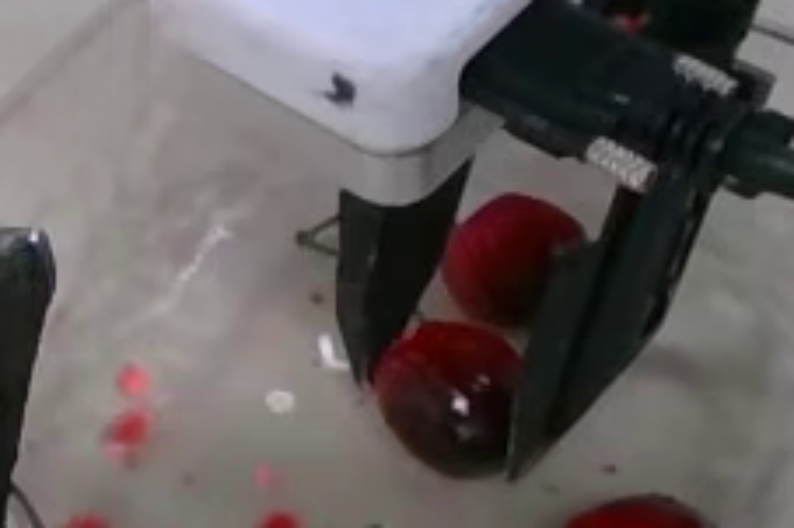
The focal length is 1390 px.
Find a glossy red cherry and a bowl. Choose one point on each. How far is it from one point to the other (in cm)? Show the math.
Glossy red cherry: at (449, 379), depth ≈ 26.0 cm
Bowl: at (208, 466), depth ≈ 27.4 cm
Offset in the image plane ≈ 5.1 cm
Depth offset = 27.4 - 26.0 = 1.4 cm
Straight-line distance = sqrt(offset in the image plane^2 + depth offset^2) = sqrt(5.1^2 + 1.4^2) = 5.3 cm
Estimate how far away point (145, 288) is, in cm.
30.3
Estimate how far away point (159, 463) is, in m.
0.274
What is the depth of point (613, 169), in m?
0.168
